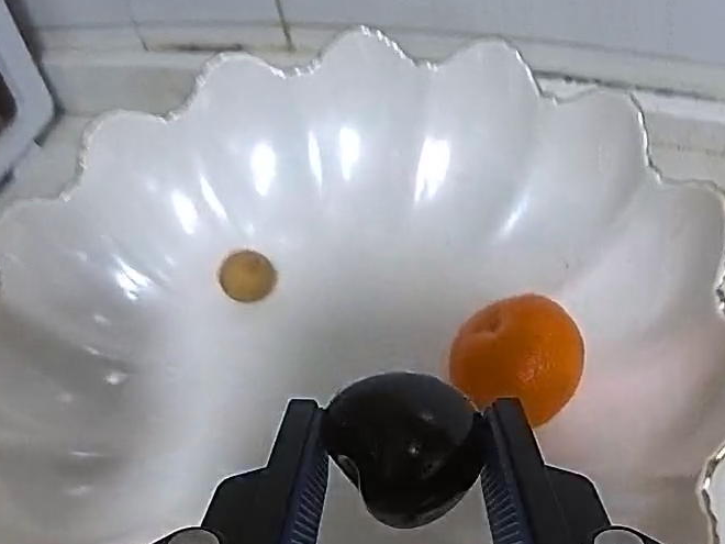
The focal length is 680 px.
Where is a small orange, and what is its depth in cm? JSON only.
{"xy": [515, 361], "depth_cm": 21.1}
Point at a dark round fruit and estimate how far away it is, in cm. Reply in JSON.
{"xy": [408, 458], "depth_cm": 10.8}
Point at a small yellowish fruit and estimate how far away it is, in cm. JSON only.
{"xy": [249, 274], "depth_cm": 27.5}
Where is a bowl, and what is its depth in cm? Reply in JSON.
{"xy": [352, 104], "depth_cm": 30.1}
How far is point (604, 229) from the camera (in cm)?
25.6
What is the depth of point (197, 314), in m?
0.282
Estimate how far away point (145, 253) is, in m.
0.285
